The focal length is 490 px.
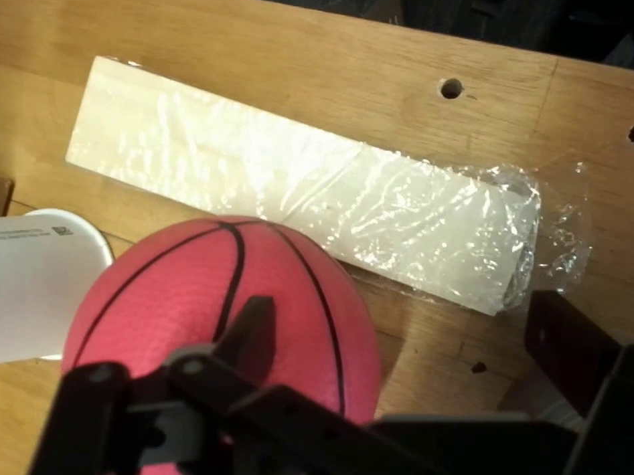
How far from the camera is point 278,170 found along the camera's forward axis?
0.221 meters

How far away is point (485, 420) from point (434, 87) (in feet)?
0.563

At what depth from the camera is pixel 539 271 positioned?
8.56 inches

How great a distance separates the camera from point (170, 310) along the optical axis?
0.487 feet

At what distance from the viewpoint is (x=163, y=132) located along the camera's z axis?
0.741 ft

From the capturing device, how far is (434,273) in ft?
0.690

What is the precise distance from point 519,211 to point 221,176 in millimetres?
129

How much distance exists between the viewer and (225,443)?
0.374ft

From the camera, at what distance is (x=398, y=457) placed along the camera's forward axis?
76mm

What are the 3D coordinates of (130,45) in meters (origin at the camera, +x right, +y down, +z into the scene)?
(-0.104, -0.107, 0.273)

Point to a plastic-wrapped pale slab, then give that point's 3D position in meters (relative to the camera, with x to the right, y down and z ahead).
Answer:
(304,183), at (-0.005, -0.024, 0.219)

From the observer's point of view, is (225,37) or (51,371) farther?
(51,371)

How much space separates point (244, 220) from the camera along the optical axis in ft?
0.621

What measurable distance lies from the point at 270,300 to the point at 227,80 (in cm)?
15.4

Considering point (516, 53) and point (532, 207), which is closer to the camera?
point (532, 207)

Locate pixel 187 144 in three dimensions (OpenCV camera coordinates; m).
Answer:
(-0.060, -0.043, 0.225)

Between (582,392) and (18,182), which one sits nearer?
(582,392)

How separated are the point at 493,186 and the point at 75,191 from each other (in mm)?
226
